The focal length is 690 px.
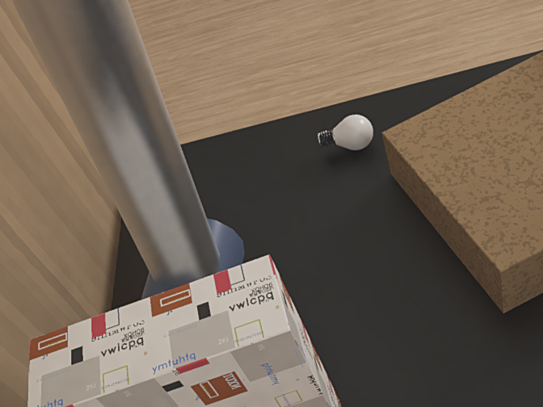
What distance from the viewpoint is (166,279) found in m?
0.508

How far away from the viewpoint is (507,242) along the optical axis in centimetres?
54.0

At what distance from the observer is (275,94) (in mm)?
2079

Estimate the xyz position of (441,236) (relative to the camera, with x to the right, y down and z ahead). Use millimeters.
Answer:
(155, 30, 633)

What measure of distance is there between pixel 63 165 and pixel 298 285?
10.38 inches

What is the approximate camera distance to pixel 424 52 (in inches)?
79.14

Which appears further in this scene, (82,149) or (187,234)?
(82,149)

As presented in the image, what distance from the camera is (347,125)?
714 millimetres

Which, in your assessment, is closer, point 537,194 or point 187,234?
point 187,234

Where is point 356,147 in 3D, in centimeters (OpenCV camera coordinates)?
(8.8, -5.8, 71.9)

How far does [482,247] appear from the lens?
21.39 inches

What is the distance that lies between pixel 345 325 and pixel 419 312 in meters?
0.065

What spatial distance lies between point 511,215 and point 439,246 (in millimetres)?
88

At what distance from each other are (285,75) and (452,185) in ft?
5.194

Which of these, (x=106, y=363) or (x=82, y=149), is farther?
(x=82, y=149)

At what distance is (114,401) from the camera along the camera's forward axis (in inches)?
15.20

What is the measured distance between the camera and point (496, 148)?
0.605 m
